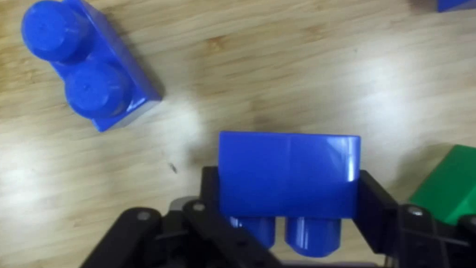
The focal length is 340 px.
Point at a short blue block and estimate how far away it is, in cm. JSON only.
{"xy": [288, 167], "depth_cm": 15.0}
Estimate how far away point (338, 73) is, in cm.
20.4
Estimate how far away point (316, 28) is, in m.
0.200
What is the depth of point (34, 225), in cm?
22.4
